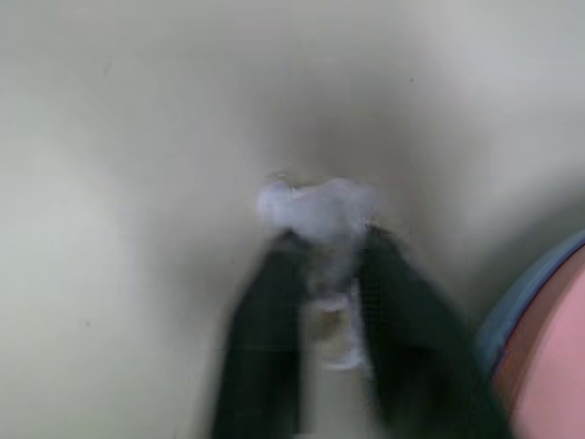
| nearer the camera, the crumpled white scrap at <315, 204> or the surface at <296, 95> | The crumpled white scrap at <315, 204>. |
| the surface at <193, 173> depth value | 0.103 metres. |
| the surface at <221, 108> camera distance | 0.107 metres. |
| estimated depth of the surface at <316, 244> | 0.089 metres. |
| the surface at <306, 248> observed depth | 0.088 metres. |
